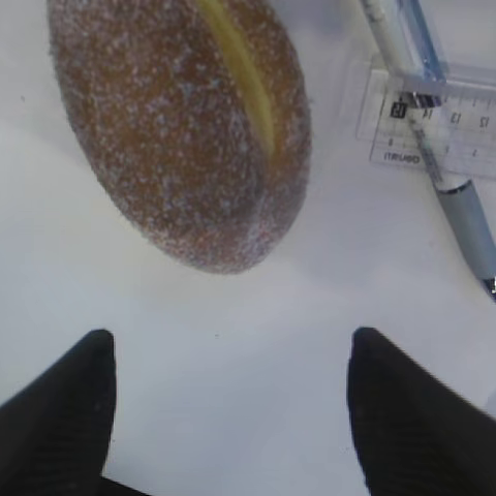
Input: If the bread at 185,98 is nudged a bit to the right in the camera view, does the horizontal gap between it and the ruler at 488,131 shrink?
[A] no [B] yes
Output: B
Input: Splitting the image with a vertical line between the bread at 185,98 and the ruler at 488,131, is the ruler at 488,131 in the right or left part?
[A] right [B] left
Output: A
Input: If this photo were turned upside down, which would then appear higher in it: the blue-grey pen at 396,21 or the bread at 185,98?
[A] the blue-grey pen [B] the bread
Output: B
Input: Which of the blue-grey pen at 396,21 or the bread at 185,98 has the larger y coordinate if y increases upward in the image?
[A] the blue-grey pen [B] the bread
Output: A
